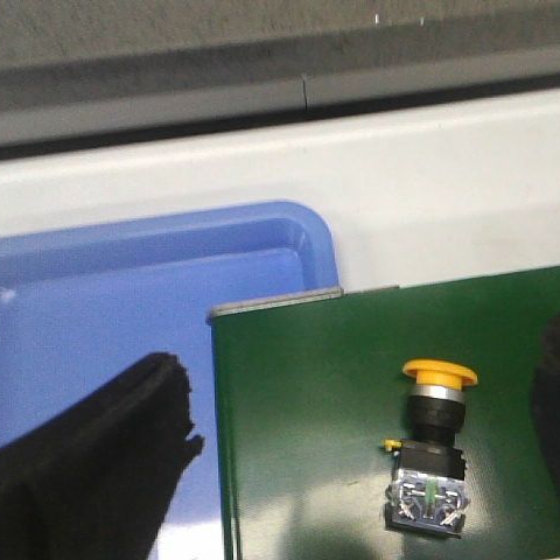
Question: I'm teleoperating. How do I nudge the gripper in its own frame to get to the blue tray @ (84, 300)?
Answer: left: 18.1 cm, down: 9.1 cm and forward: 25.7 cm

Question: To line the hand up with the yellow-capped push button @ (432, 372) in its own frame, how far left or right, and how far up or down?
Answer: right: 3.8 cm and down: 8.2 cm

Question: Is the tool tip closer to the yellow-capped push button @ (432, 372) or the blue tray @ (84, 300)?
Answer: the yellow-capped push button

